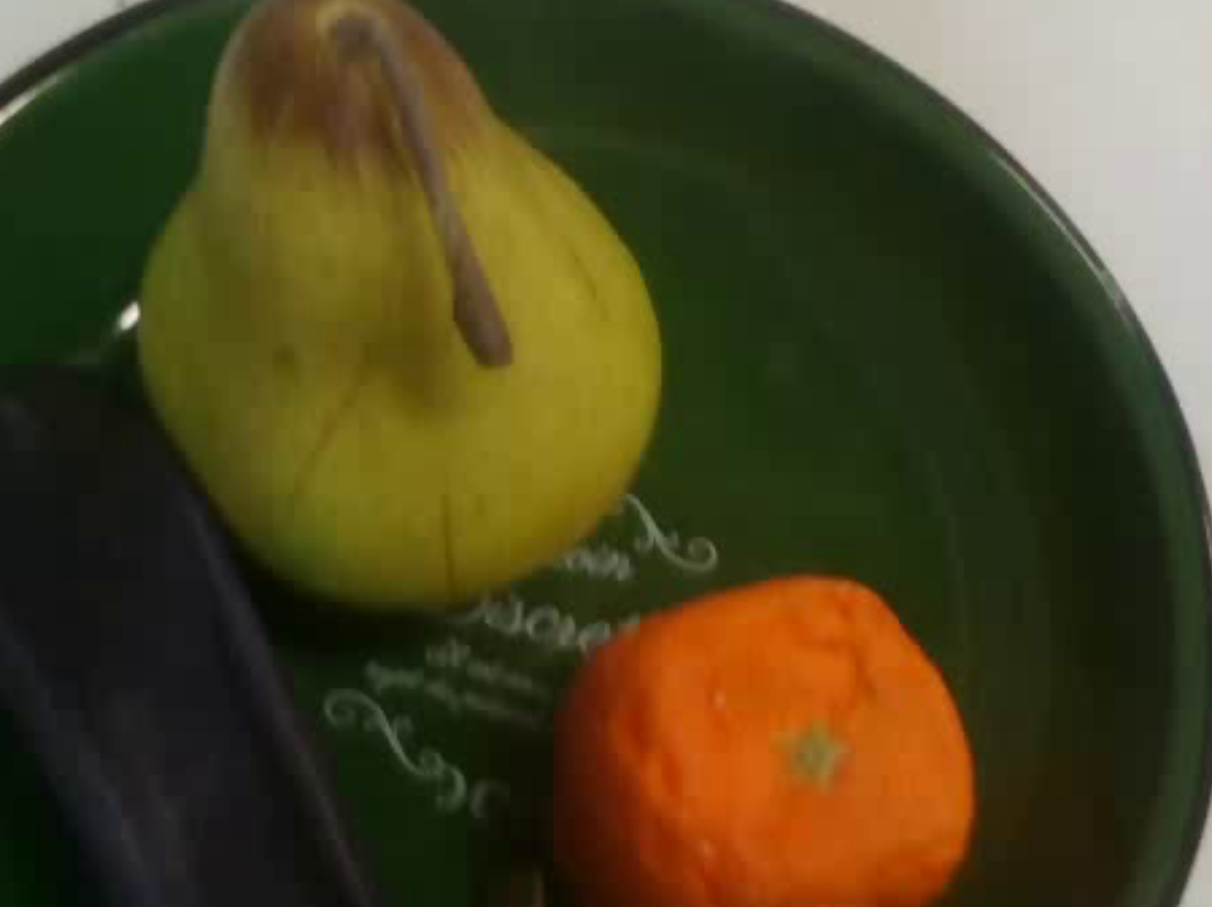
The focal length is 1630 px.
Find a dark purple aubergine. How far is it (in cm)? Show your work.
Pixel: (141, 708)
Edge pixels: (38, 775), (272, 662)
Size in the image = √((272 − 38)² + (775 − 662)²) = 260 px
Real size ≈ 3.4 cm
Depth = focal length × real size / size in the image = 1630 × 3.4 / 260 = 21.3 cm
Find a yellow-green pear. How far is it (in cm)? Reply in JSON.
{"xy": [395, 354], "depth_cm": 21.3}
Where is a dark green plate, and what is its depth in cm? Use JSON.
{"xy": [1002, 300], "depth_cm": 27.5}
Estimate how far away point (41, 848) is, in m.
0.25
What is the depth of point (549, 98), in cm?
28.3
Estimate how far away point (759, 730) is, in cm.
21.9
